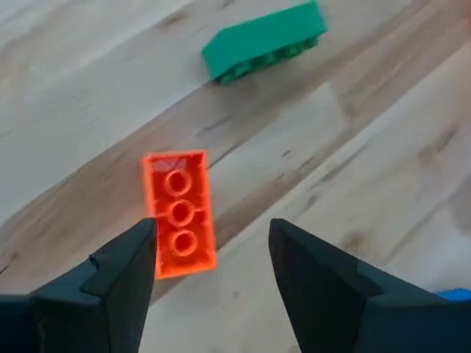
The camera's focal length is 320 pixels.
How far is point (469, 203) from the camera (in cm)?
26.2
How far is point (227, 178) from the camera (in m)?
0.20
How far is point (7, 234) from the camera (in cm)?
16.9
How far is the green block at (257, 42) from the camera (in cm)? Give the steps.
Actual size ≈ 7.0 cm
Endpoints: (205, 64), (322, 16)
Size in pixels = √((322 - 205)² + (64 - 16)²) = 126 px
Depth = focal length · actual size / size in pixels = 320 · 7.0 / 126 = 17.8 cm
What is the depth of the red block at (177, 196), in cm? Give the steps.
Actual size ≈ 6.5 cm
Endpoints: (173, 152), (184, 274)
Size in pixels = √((184 - 173)² + (274 - 152)²) = 122 px
Depth = focal length · actual size / size in pixels = 320 · 6.5 / 122 = 17.0 cm
